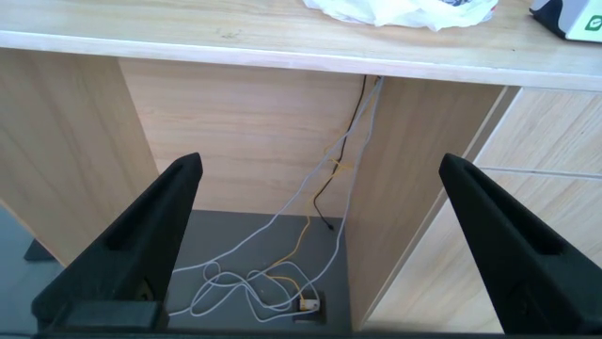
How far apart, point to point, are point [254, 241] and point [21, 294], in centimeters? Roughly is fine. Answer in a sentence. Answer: Point [254, 241] and point [21, 294] sit about 84 centimetres from each other.
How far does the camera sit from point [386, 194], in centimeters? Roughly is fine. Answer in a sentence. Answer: The distance from the camera to point [386, 194] is 80 centimetres.
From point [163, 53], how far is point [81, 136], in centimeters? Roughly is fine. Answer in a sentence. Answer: Point [163, 53] and point [81, 136] sit about 60 centimetres from each other.
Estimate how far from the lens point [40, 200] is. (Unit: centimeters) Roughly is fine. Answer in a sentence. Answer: Looking through the camera, point [40, 200] is about 66 centimetres away.
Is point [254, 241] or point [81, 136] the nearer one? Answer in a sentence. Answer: Between point [254, 241] and point [81, 136], the one closer to the camera is point [81, 136].
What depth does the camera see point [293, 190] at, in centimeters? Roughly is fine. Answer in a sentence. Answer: In this image, the depth of point [293, 190] is roughly 126 centimetres.
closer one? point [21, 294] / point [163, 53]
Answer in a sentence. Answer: Of point [163, 53] and point [21, 294], the one nearer the lens is point [163, 53].
